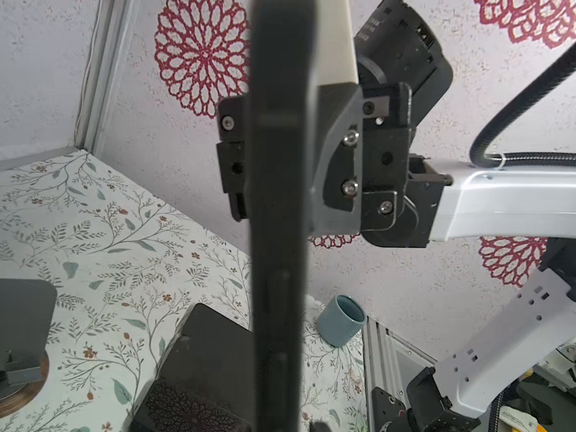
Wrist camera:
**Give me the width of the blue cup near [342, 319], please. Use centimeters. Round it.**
Somewhere near 7 cm.

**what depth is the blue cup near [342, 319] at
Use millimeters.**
The blue cup near [342, 319] sits about 598 mm away.

